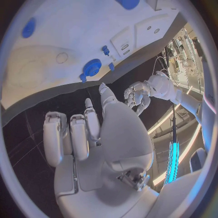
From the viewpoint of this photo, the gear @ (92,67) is 160 millimeters away.
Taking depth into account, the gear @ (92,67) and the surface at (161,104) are 1514 millimeters apart.
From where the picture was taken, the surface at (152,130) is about 2096 millimeters away.
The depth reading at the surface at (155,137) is 2630 millimeters.
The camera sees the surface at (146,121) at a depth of 1136 millimeters.
